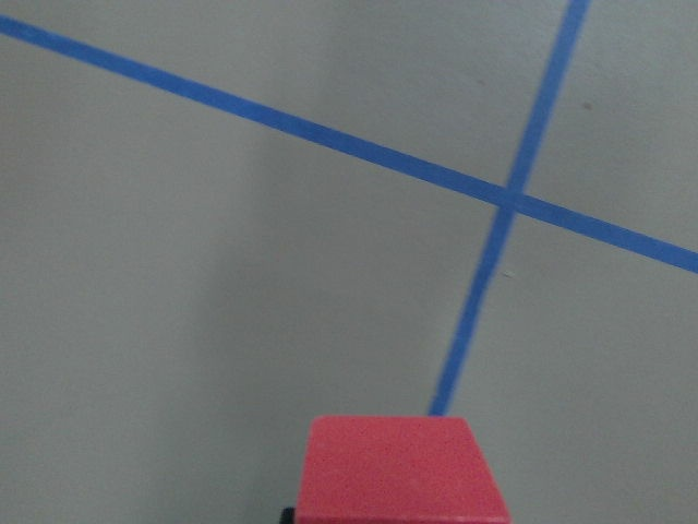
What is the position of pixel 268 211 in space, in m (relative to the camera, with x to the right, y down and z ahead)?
(-0.043, -0.026, 0.270)

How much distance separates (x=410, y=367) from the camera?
0.27 metres

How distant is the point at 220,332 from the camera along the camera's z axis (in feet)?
0.92

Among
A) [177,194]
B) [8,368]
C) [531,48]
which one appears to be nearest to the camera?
[531,48]

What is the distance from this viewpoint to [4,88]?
27.8 centimetres

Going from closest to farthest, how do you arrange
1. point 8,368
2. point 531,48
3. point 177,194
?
point 531,48, point 177,194, point 8,368

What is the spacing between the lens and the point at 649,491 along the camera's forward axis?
0.867 feet

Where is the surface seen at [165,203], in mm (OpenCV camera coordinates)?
(-101, -31, 276)

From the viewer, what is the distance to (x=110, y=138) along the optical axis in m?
0.28

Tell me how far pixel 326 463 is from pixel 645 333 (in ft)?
0.65

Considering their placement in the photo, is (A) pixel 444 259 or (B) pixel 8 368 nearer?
(A) pixel 444 259

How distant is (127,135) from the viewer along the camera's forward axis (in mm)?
274

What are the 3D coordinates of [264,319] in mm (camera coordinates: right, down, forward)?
(-47, 32, 277)

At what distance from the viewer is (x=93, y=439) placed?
0.30 metres

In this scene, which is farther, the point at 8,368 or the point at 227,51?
the point at 8,368

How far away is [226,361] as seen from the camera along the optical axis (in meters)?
0.28

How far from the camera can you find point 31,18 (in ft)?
0.89

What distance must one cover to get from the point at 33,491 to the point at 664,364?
0.37 metres

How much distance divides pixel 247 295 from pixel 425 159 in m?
0.12

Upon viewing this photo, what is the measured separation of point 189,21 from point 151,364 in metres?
0.19

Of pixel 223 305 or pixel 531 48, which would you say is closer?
pixel 531 48

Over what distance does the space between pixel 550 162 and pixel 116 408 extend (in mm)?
275

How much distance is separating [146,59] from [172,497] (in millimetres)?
248
